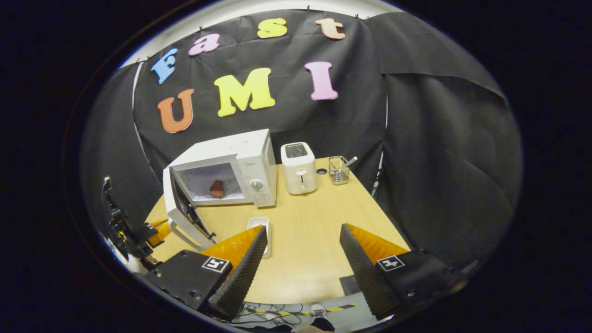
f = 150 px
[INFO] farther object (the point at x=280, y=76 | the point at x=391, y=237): the point at x=280, y=76
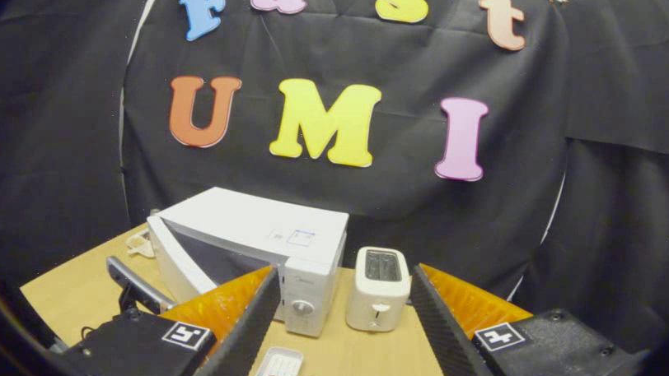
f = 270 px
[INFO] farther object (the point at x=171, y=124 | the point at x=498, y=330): the point at x=171, y=124
